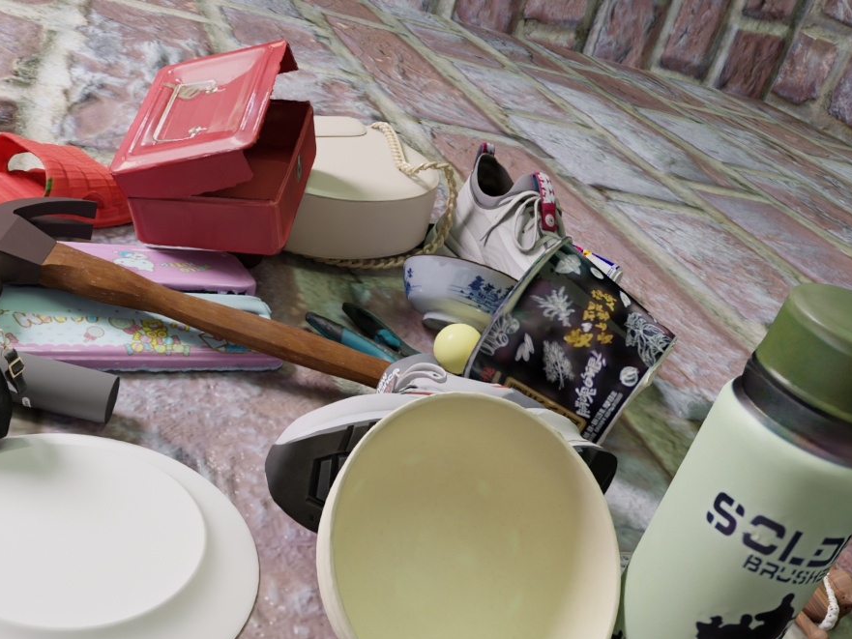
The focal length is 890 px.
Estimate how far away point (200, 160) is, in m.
0.661
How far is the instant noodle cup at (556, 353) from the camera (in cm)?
65.9
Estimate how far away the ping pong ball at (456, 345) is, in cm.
70.1
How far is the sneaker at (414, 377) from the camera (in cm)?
54.6
